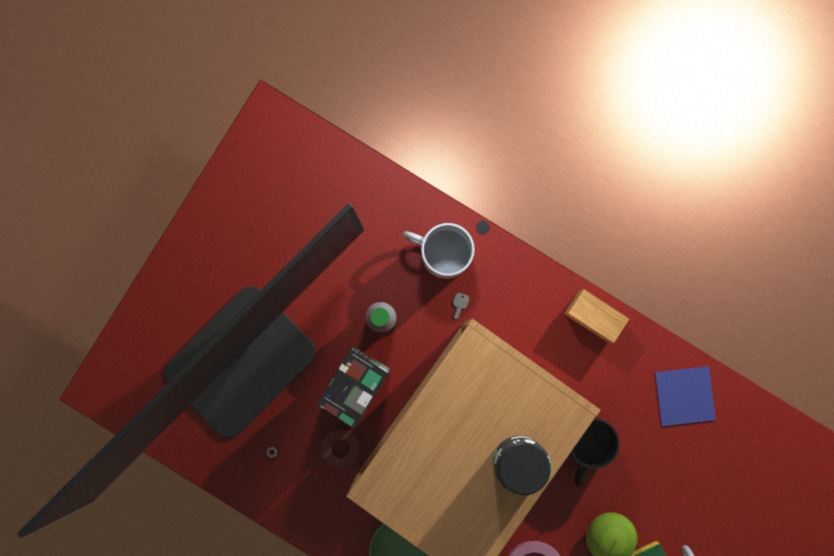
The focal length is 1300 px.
Input: distance camera the box at (354,387)
[m]
Output: 2.01
Input: Could you figure out which of the surface at (725,359) and the mug at (595,448) is farther away?
Output: surface at (725,359)
Input: i need the depth for the tile at (685,396)
[m]
Output: 2.18
Input: Distance of the block at (596,316) from the lens in m?
Output: 2.13
Input: From the camera, how far is the surface at (599,440) in m?
Output: 2.18
Input: Where along the depth axis is the surface at (589,452), counting from the camera in m?
Output: 2.18
Input: What's the distance from my viewpoint to the surface at (676,395) in m?
Output: 2.18
